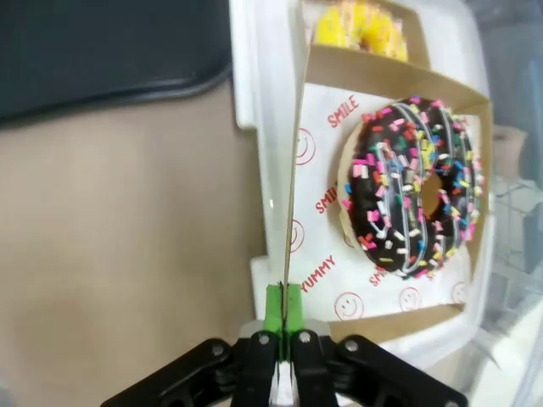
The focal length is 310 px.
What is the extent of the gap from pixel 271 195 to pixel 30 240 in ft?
0.682

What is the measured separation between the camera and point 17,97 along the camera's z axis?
0.583 ft

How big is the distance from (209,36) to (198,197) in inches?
4.85

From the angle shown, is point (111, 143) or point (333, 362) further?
point (111, 143)

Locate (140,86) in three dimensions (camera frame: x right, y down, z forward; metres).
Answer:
(-0.091, -0.091, 0.197)

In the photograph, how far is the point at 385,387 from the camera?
7.6cm

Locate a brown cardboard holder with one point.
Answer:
[392, 75]

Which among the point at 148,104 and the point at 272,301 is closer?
the point at 272,301

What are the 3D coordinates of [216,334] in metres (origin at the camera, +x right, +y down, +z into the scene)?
(-0.042, 0.101, 0.242)

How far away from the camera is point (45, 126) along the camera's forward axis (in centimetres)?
19.6

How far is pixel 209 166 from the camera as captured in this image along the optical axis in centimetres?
22.3

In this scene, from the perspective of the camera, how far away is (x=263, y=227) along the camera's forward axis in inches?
9.19

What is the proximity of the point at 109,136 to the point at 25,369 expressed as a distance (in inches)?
10.16

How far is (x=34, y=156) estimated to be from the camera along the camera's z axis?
198 mm

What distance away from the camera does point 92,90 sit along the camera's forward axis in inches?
7.66

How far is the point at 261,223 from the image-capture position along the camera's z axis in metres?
0.233

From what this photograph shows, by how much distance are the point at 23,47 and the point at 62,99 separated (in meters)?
0.074
